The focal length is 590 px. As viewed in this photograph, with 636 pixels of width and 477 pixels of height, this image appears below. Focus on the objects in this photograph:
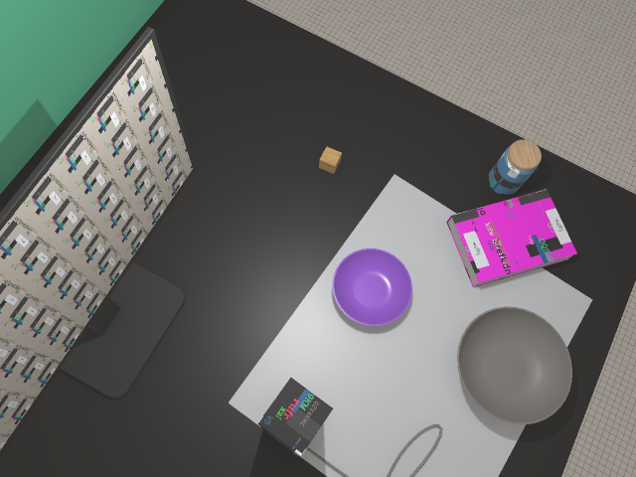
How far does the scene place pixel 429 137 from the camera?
1.207 m

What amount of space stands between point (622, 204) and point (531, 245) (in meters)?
0.242

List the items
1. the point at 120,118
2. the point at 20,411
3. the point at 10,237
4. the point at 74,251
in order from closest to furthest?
the point at 10,237, the point at 120,118, the point at 74,251, the point at 20,411

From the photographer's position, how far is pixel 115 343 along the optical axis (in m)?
1.021

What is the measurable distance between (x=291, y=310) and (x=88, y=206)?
1.434ft

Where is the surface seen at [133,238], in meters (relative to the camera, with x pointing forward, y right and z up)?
(0.922, -0.289, 0.001)

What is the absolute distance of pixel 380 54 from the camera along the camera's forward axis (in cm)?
239.3

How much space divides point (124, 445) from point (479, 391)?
0.607 m

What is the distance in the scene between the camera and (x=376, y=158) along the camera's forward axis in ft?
3.883

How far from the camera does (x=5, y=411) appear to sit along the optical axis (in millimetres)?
803

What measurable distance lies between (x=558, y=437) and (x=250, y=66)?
0.929 m

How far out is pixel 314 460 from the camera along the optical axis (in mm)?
981

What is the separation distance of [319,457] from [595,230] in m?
0.686

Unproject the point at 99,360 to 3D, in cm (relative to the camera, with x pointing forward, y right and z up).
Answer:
(100.9, -37.4, -20.9)

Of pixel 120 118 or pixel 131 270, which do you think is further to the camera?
pixel 131 270

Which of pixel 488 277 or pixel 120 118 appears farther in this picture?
pixel 488 277

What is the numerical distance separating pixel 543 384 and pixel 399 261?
327 mm

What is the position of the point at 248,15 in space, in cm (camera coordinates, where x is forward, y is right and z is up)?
(128.8, -15.1, 48.8)

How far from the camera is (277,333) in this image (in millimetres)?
1052

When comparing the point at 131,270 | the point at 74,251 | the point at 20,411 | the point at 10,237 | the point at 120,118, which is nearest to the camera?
the point at 10,237

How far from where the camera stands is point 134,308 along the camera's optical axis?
1043 millimetres

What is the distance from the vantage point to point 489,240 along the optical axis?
109.6 centimetres

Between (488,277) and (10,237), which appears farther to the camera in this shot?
(488,277)
